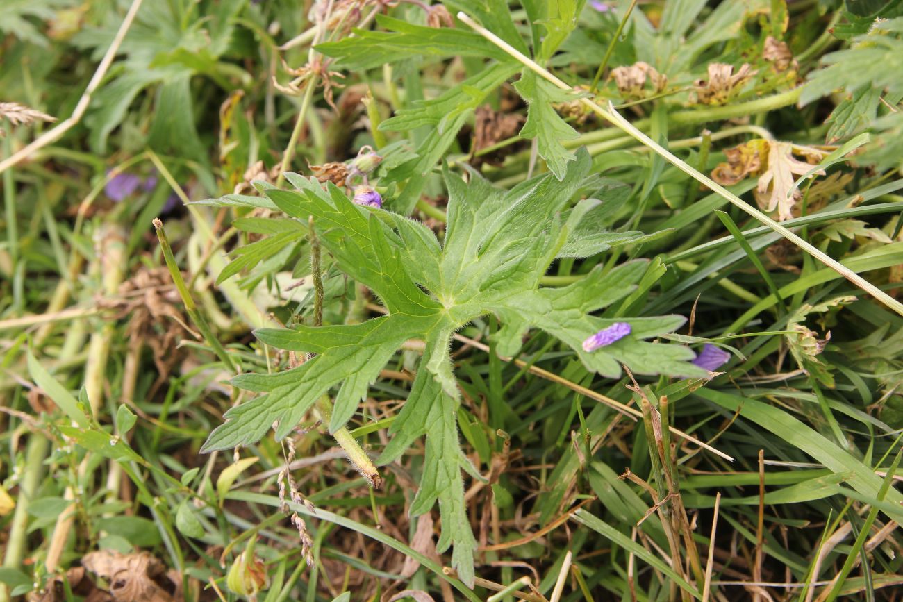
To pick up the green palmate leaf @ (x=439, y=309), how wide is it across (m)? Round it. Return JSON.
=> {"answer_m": 0.10}
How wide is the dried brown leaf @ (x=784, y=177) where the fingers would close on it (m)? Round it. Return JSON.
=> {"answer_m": 0.02}
